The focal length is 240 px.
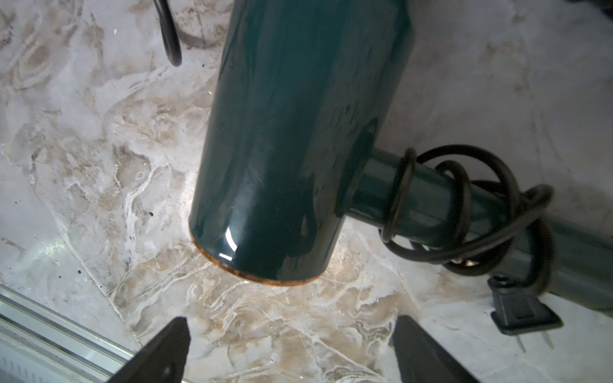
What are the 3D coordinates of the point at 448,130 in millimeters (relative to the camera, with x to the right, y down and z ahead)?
(78, -31, 136)

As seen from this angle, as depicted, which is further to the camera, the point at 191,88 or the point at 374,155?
the point at 191,88

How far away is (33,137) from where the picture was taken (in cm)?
18.3

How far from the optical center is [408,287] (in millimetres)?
162

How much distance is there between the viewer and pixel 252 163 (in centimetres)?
8.2

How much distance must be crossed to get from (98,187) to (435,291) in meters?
0.266

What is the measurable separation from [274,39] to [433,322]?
18.5 cm

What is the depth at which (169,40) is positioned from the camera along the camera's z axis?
0.483 ft

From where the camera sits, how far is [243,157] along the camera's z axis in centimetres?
8.3

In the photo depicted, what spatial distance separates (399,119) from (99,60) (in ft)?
0.674

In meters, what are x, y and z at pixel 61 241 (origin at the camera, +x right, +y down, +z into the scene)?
(-0.229, 0.044, 0.206)

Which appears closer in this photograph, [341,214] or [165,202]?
[341,214]

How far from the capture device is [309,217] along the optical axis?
9.0 centimetres

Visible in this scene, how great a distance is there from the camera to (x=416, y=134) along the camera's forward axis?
0.456ft

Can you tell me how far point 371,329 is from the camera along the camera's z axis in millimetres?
175

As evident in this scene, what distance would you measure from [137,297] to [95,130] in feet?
0.457

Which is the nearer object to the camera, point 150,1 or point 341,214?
point 341,214
